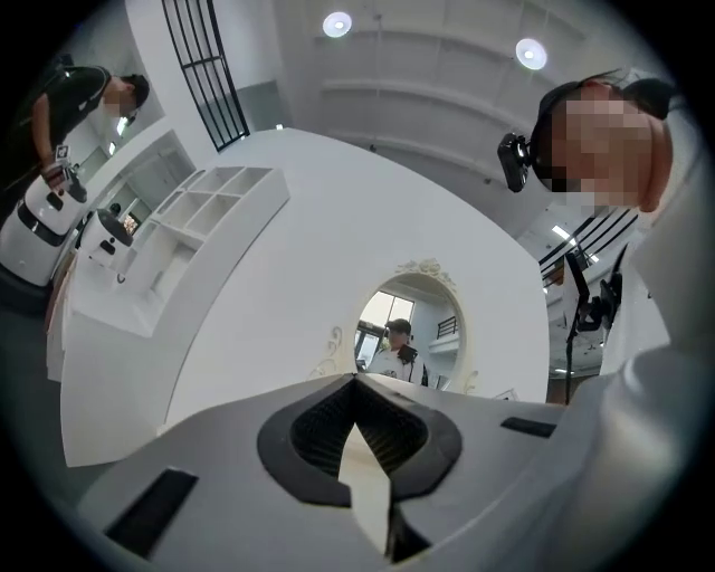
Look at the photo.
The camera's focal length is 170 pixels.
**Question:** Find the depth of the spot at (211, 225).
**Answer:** Close to 30.8 inches.

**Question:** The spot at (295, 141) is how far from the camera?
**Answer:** Looks like 63.1 inches.

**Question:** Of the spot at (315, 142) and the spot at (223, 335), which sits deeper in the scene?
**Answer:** Farther: the spot at (315, 142)

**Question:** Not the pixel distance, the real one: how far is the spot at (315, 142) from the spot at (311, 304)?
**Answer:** That's roughly 75.8 inches.

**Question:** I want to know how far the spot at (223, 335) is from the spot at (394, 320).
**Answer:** Somewhere around 31.7 inches.

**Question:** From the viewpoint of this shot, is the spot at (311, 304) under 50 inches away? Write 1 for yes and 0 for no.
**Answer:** 1

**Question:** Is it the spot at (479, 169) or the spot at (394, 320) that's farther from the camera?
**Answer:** My answer is the spot at (479, 169).

